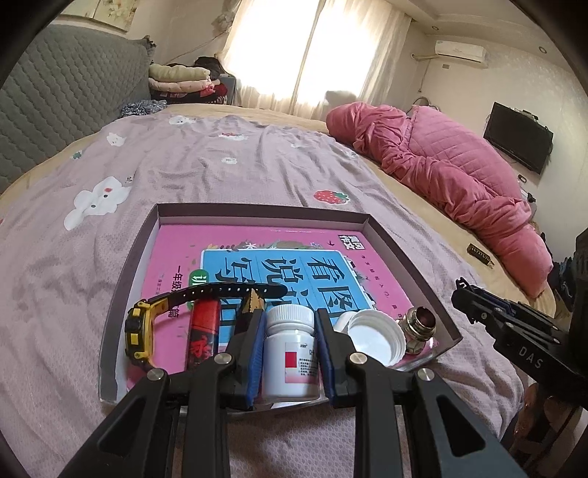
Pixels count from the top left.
**Question:** So how far away from us is the spot at (348, 159) in this picture in millimeters? A rough figure will do.
**Answer:** 634 mm

**Question:** the depth at the spot at (283, 208) in millimeters? A rough figure will do.
**Answer:** 287 mm

**Question:** Which is the more distant of the spot at (215, 372) and the spot at (403, 320)?
**Answer:** the spot at (403, 320)

**Question:** What's the distance from my viewpoint to the spot at (98, 250) in millimeters? A rough figure will do.
**Answer:** 184 mm

